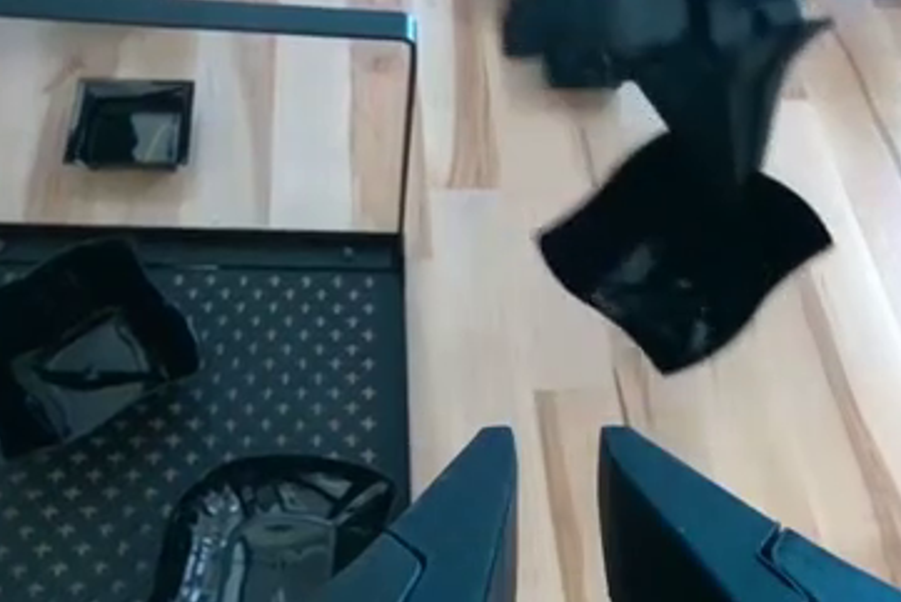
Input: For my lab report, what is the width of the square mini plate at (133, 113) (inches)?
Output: 2.5 in, roughly.
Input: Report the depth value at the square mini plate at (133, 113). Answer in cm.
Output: I'd estimate 44.9 cm.
